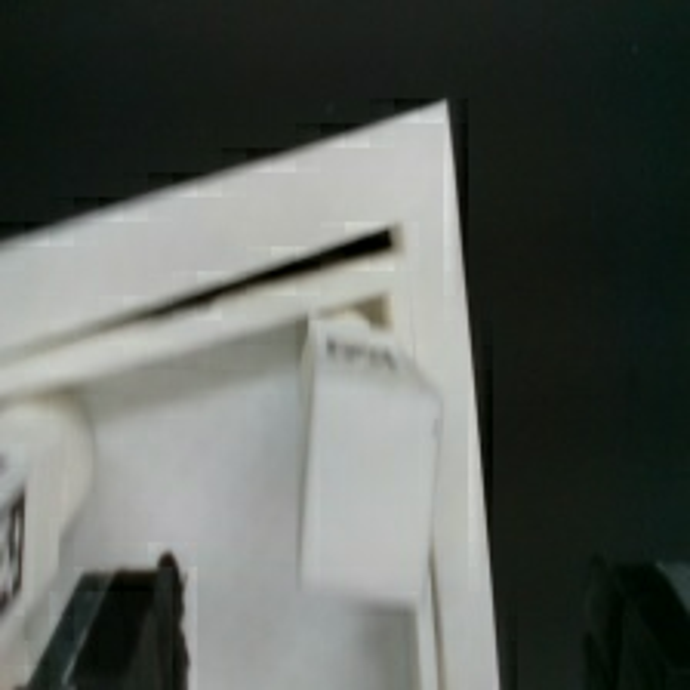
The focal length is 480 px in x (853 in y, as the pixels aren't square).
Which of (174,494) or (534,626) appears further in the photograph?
(534,626)

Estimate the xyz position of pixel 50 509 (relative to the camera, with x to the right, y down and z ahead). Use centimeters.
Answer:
(-9.5, 3.1, 15.6)

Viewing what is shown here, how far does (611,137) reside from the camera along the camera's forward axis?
0.204 m

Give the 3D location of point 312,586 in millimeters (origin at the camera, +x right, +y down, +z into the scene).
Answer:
(-9, 33, 115)

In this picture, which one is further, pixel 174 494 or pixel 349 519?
pixel 174 494

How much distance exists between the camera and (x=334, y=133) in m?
0.193

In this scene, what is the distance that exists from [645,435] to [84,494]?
0.232 metres

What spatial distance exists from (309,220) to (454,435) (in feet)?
0.226

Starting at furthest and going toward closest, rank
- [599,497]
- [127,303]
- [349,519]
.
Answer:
[599,497], [127,303], [349,519]

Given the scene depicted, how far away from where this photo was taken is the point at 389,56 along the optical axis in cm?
19.3

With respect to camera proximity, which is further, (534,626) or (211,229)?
(534,626)

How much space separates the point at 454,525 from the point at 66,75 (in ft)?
0.568

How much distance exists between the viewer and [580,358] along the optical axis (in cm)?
21.1

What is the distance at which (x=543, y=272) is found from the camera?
8.12 inches

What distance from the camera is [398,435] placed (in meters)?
0.114

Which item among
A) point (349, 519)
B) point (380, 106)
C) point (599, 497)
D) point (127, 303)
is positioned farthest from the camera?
point (599, 497)

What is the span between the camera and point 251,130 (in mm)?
190

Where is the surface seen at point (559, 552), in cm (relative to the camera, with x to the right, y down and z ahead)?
(9.3, 5.4, 21.8)

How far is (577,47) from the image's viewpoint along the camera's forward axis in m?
0.200

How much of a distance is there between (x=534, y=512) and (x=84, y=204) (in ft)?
0.651

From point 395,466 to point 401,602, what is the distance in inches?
0.73

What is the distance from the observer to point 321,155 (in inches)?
6.60

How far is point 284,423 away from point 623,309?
148 millimetres
